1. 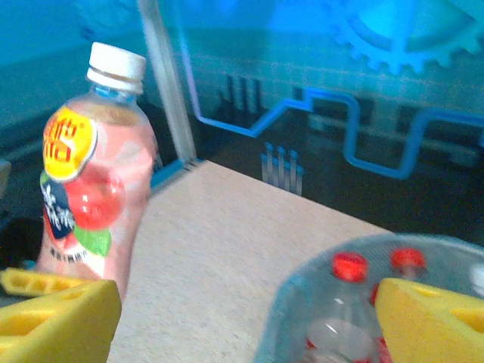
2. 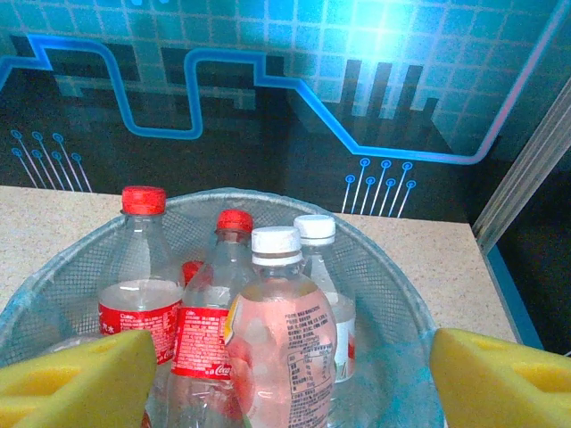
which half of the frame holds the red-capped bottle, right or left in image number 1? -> right
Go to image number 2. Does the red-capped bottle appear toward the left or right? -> left
